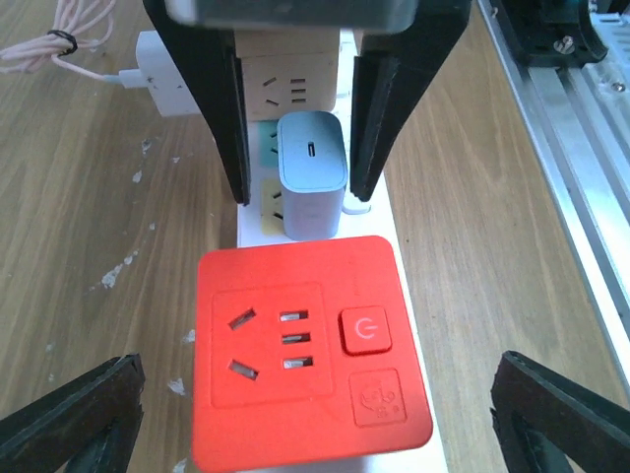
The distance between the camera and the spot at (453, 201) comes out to 24 cm.
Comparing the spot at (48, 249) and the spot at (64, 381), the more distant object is the spot at (48, 249).
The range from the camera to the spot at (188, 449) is 17 cm.
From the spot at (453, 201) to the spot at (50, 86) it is 29 cm.
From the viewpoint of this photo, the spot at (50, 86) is 27 cm away.
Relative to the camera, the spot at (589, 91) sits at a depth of 29 cm.
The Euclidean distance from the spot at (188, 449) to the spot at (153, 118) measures 21 cm.
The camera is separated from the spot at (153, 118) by 26 cm.
